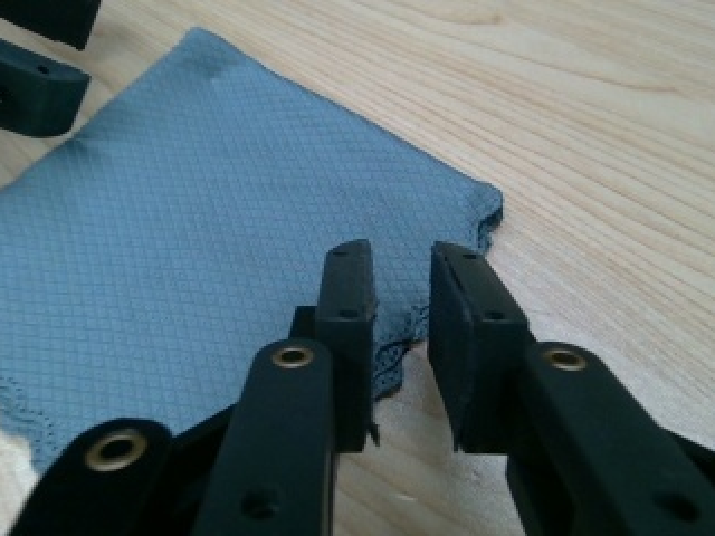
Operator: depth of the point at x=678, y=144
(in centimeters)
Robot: 15 centimeters.
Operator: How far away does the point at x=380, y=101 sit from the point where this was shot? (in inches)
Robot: 6 inches.
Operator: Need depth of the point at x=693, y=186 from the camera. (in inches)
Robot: 5 inches.
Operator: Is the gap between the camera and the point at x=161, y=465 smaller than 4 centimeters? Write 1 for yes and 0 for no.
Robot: 0
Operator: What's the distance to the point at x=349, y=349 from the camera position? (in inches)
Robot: 3 inches.
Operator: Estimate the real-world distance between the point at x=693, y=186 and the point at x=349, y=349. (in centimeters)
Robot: 12 centimeters.
